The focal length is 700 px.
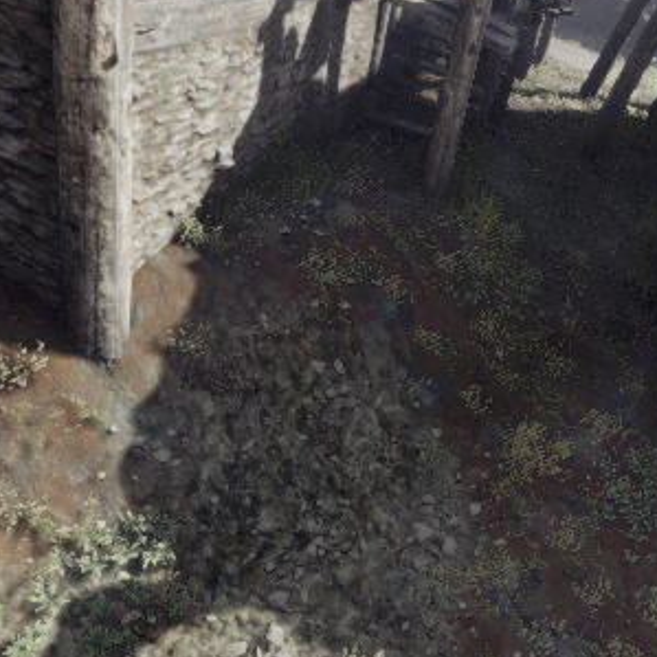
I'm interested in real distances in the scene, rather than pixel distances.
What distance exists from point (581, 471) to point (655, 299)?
4.33 m

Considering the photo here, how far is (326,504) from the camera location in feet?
26.4

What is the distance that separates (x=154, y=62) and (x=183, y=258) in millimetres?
2142

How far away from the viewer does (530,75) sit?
19196 mm

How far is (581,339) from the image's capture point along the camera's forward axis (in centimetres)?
1045

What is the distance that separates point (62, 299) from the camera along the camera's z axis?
726 cm

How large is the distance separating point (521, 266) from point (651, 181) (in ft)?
18.4

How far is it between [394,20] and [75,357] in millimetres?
9044

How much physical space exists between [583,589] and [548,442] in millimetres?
2086

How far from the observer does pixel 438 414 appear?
9031mm

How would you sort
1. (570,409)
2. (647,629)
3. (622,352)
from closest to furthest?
(647,629)
(570,409)
(622,352)

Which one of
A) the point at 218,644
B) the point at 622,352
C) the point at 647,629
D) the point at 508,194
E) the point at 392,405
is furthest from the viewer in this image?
the point at 508,194

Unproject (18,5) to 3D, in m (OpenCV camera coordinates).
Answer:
(-2.29, -2.49, 6.00)

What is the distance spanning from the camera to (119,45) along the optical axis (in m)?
5.96

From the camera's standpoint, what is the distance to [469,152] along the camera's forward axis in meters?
11.5

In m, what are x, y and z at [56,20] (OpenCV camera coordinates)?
(-1.98, -2.34, 5.87)

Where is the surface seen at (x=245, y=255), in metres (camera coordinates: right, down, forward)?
(-0.90, -0.86, 8.71)

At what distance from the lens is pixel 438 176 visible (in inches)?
421

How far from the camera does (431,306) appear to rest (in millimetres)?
9777

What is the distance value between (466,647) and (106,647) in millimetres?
3342

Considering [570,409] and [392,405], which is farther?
[570,409]

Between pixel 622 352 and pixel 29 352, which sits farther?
pixel 622 352

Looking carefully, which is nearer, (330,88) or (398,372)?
(398,372)
